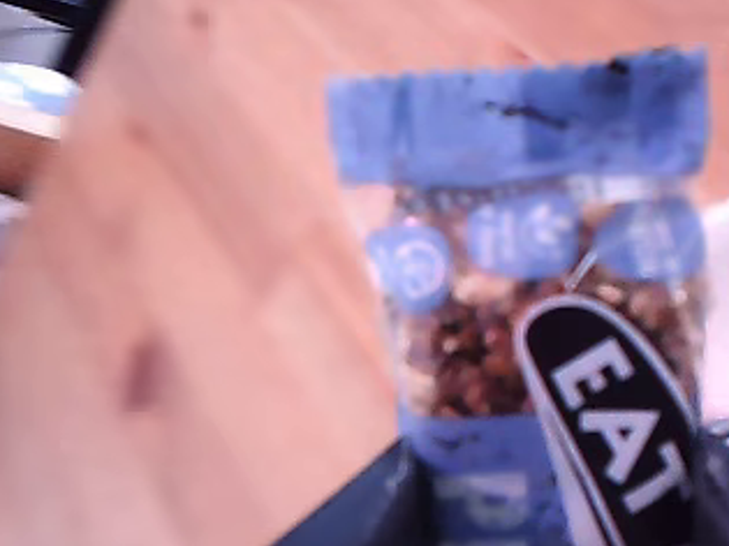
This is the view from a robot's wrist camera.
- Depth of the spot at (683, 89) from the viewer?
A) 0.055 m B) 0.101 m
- B) 0.101 m
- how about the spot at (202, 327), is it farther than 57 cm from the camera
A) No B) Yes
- A) No
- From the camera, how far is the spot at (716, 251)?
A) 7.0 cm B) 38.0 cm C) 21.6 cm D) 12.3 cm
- C) 21.6 cm
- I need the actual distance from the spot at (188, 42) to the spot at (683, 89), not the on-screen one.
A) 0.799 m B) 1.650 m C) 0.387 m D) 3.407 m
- C) 0.387 m
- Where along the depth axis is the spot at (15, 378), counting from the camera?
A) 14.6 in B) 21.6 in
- B) 21.6 in
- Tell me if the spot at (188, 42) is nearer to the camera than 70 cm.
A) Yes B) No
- A) Yes
